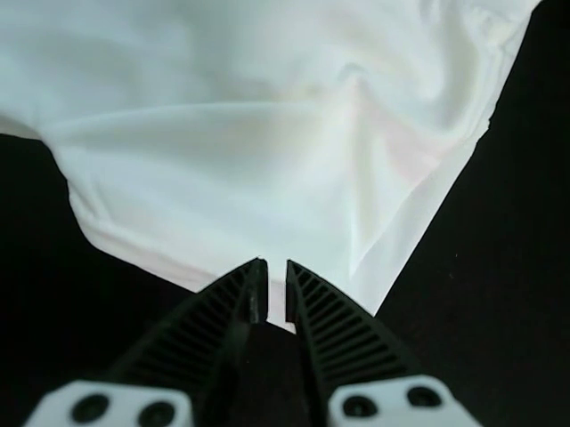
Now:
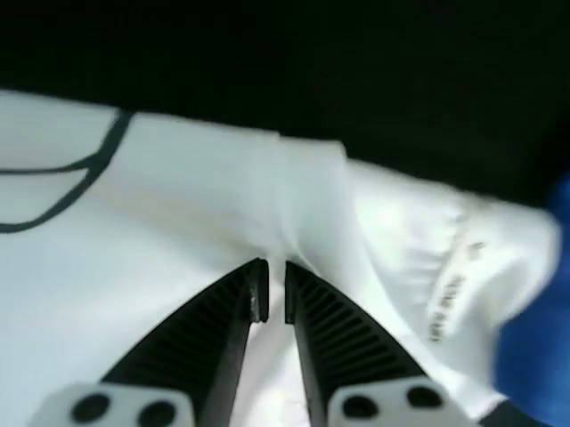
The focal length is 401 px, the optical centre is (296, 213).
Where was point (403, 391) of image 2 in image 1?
on the gripper
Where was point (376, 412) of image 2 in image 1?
on the gripper
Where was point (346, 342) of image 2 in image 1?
on the gripper
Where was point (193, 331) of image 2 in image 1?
on the gripper
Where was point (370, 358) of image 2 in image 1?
on the gripper
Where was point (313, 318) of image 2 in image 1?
on the gripper
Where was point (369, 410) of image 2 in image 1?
on the gripper
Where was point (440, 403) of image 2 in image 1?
on the gripper
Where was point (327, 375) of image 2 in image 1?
on the gripper
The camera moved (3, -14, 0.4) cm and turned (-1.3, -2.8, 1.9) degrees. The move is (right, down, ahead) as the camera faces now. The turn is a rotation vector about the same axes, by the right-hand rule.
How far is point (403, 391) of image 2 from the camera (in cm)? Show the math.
In image 1: it moves with the camera, so can't triangulate
Depth by eye ≈ 7.8 cm
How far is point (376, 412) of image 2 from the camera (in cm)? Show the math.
In image 1: it moves with the camera, so can't triangulate
Depth by eye ≈ 7.4 cm
